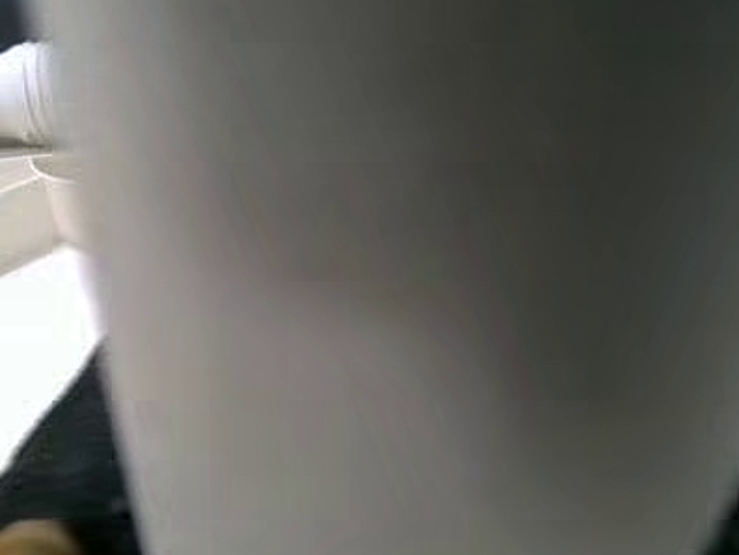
Query: Is point 356,62 set back farther from the camera than point 26,192?
Result: Nope.
Query: Say the depth of point 259,282. I need it in m. Round it.
Result: About 0.05 m.
Query: quick q: point 524,241 under 0.1 m from the cam?
Result: Yep.
Query: How far does point 702,228 lie from the point of view of this shot? I need it in m. Round it.
Result: About 0.05 m.
